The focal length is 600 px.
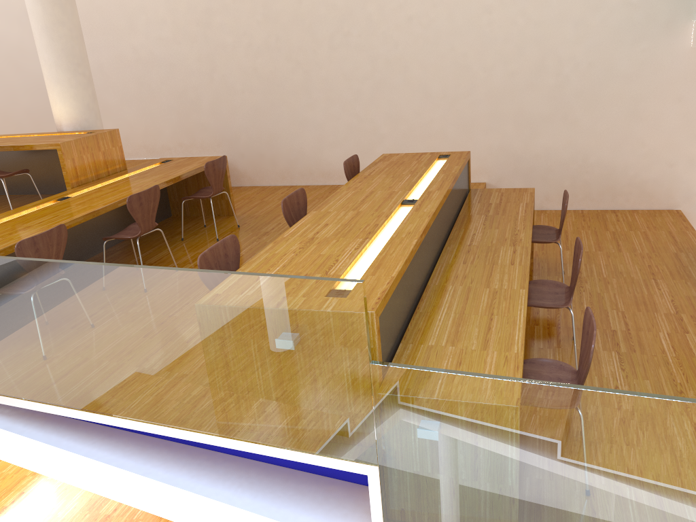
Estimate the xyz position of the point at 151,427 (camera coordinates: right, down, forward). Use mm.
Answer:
(-898, 761, 2751)

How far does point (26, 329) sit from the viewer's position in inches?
112

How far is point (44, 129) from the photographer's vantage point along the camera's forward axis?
26.2ft

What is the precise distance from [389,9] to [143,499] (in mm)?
5189

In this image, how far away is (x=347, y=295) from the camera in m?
2.12

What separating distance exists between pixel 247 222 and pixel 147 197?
1.60m

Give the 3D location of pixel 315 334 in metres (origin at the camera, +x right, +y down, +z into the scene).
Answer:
(-0.12, 0.27, 2.23)

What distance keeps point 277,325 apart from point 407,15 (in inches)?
191

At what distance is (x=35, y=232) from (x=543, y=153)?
4.79 meters

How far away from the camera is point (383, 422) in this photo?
2.25 m

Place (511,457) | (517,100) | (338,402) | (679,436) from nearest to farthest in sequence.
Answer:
(679,436)
(511,457)
(338,402)
(517,100)

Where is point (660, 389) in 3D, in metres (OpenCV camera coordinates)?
(1.66, 0.68, 3.19)

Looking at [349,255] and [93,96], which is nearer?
[349,255]

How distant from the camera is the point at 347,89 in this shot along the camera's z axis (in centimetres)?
662

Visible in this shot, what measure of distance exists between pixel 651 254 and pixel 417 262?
2897 mm

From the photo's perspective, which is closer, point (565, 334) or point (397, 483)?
point (397, 483)

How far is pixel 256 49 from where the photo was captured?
22.2ft

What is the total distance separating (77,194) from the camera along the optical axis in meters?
4.87

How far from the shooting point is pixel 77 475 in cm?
301

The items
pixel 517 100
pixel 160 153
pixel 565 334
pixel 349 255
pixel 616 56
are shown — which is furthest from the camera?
pixel 160 153

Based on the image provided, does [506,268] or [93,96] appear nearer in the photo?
[506,268]

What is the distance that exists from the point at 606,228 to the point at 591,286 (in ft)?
4.81

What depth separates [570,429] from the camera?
198 centimetres
